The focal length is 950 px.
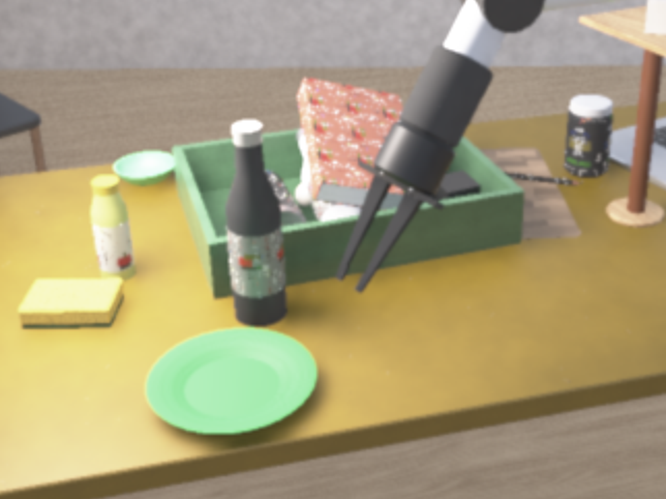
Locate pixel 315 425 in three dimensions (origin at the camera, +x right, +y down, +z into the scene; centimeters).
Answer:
(-1.6, 16.8, 93.5)

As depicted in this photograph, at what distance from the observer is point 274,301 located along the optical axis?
1073mm

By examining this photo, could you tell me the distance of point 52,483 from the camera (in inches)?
34.73

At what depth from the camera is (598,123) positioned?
4.397 ft

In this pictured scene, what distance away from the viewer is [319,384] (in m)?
0.99

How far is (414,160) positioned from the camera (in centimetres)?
85.9

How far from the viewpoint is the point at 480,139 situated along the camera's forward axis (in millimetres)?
1528

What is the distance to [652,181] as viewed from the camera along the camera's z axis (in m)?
1.36

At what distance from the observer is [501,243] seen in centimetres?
121.9

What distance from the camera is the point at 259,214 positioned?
40.00 inches
